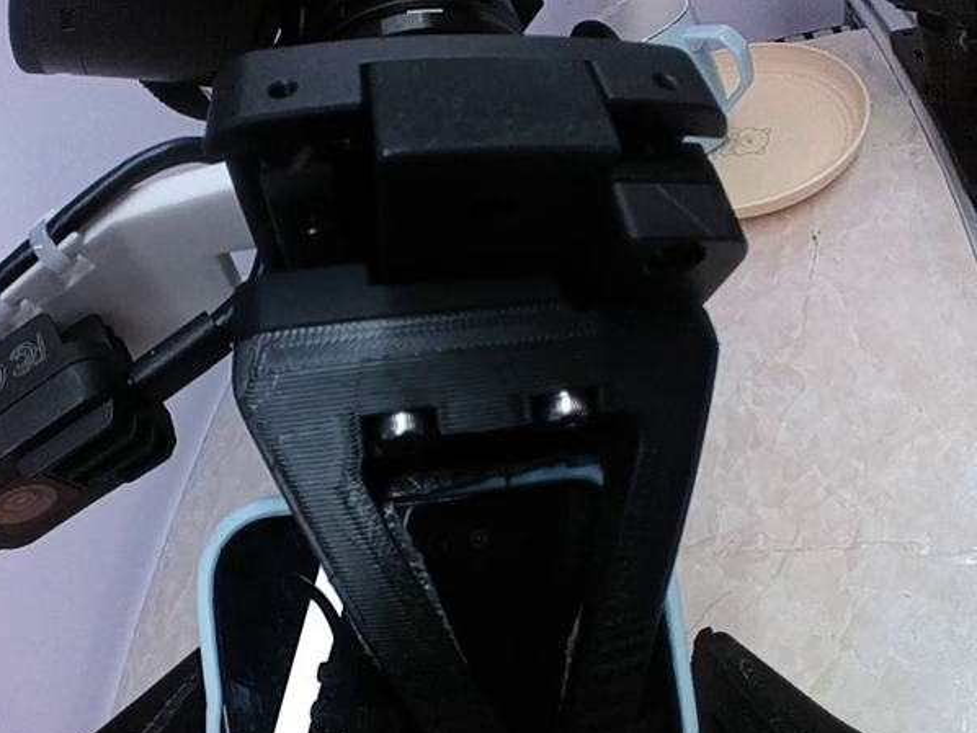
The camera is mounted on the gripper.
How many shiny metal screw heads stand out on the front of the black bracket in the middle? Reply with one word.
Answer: Two
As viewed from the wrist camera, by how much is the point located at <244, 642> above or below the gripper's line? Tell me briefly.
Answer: A correction of 0.016 m up.
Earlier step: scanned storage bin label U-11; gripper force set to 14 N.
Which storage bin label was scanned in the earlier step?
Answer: The scanned storage bin label was U-11.
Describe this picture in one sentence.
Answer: A black gripper mechanism with cables beside it is seen up close over a pale marbled surface, with a light-blue-rimmed dark object beneath it and a cup and a round tan dish in the background.
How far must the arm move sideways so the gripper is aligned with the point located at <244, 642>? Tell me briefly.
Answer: That's 0.034 m left.
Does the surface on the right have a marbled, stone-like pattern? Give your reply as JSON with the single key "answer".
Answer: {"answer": "yes"}
